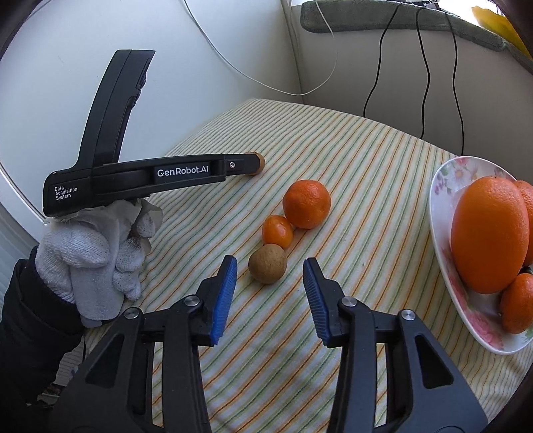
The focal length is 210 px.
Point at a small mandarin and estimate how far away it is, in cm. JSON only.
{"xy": [276, 230], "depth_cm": 14.2}
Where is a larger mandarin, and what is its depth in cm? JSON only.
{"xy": [306, 203], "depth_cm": 13.8}
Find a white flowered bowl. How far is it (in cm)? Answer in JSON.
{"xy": [443, 187], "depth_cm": 11.6}
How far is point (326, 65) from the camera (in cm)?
34.6
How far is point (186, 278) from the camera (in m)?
0.15
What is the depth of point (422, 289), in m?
0.10
